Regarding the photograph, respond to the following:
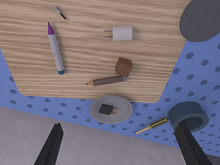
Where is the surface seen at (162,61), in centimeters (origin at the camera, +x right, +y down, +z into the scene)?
(13.4, -5.3, 35.6)

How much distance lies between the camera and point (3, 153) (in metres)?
0.483

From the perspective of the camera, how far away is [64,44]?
0.325 meters

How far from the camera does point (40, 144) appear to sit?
55.0 centimetres

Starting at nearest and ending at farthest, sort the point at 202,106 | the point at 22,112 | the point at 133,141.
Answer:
the point at 202,106 → the point at 22,112 → the point at 133,141

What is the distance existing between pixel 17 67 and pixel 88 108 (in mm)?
236

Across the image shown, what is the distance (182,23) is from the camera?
0.293 metres

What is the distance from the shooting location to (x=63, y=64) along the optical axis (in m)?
0.359

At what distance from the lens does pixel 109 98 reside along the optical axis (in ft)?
1.408

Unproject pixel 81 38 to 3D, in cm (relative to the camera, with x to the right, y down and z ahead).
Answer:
(-6.3, -10.0, 31.5)

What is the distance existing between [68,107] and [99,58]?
0.218 m

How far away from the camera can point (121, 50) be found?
1.101 feet

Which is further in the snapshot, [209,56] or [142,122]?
[142,122]

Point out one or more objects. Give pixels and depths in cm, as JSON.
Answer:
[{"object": "plug", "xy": [107, 109], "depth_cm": 44.3}, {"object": "coaster", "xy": [200, 20], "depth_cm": 28.9}, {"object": "bolt", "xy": [59, 11], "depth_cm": 27.5}, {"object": "plate", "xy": [116, 103], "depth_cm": 45.0}, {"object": "block", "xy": [123, 67], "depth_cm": 32.8}, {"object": "marker", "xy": [107, 80], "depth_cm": 37.3}]

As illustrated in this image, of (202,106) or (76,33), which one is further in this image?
(202,106)

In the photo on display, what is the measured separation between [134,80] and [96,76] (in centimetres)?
10.5

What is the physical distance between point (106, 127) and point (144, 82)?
25.1 centimetres

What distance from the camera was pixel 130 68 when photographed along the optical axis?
0.330 meters
